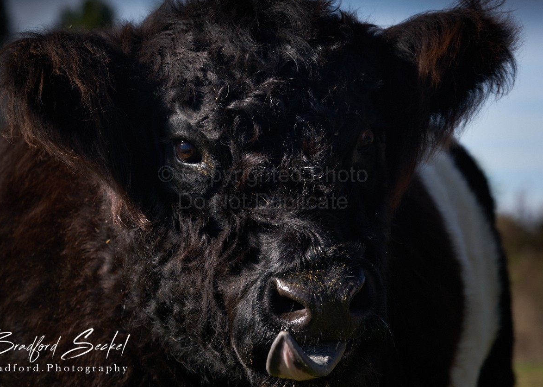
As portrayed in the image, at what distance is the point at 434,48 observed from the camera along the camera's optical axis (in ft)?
7.87

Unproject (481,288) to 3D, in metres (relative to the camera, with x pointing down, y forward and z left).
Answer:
(0.69, 3.97, -1.53)

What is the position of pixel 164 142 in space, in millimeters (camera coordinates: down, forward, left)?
(-208, 2175, 433)

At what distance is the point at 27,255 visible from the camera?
2.68m

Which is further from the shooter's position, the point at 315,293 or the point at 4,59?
the point at 4,59

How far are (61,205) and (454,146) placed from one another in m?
2.63

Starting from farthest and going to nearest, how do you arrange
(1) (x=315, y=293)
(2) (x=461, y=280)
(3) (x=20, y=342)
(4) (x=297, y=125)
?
(2) (x=461, y=280) > (3) (x=20, y=342) > (4) (x=297, y=125) > (1) (x=315, y=293)

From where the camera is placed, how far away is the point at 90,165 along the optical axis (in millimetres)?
2124

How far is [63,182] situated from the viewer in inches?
108

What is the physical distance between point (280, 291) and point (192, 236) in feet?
1.67

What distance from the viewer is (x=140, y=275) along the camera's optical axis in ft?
7.47

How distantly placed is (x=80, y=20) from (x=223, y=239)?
2023 cm

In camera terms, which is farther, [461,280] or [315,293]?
[461,280]

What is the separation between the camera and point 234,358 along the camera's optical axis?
2.12 m

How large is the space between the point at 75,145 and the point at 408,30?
5.23 ft

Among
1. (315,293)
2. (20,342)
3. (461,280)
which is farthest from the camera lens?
(461,280)

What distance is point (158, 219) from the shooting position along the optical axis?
7.22ft

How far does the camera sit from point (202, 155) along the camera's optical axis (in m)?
2.07

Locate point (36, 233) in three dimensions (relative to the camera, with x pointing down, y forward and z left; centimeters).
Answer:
(20, 270, 118)

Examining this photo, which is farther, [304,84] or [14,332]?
[14,332]

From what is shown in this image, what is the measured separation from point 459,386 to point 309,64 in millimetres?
2307

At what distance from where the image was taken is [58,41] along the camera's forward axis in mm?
2118

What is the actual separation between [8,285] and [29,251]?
206 millimetres
